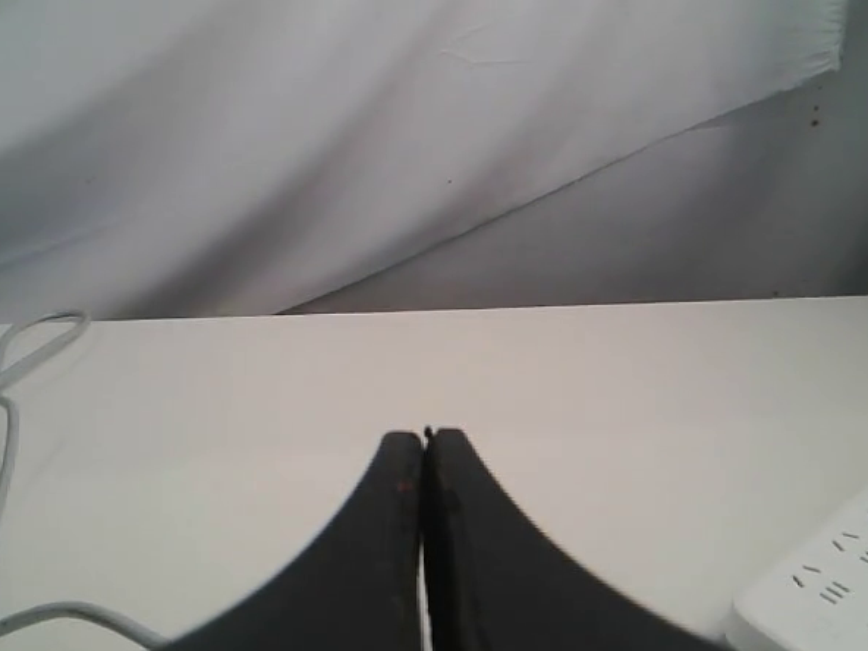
- How far should you strafe to line up with the power strip at [817, 615]?
- right: 18.6 cm
- Along the gripper's own up/down axis, how far is the power strip at [817, 615] from the gripper's pointing line?
- down: 17.9 cm
- Forward distance along the approach axis, fingertips to the power strip at [817, 615]?
- ~17.2 cm
